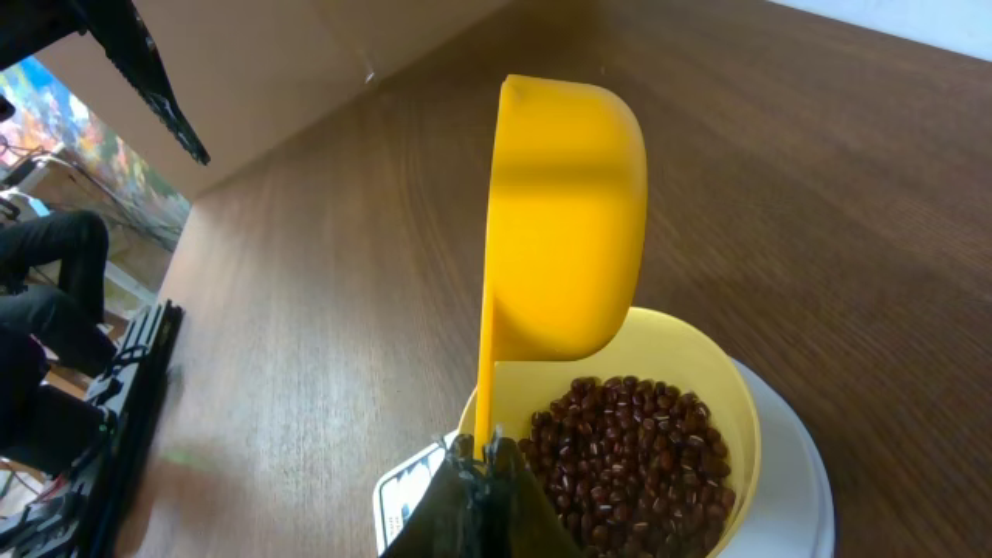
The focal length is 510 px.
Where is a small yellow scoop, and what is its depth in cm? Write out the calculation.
Location: (569, 165)
Opposite edges: (485, 266), (635, 277)
Apparent size = sqrt((635 - 485)**2 + (277 - 266)**2) = 150 px
Actual size ~ 3.0 cm
Distance from the camera = focal length * actual size / apparent size = 510 * 3.0 / 150 = 10.2 cm
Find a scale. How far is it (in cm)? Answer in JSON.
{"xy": [786, 529], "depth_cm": 18.6}
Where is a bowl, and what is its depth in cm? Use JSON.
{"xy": [659, 349], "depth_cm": 22.4}
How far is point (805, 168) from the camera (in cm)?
34.4
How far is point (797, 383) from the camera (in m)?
0.255
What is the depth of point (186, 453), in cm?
43.3
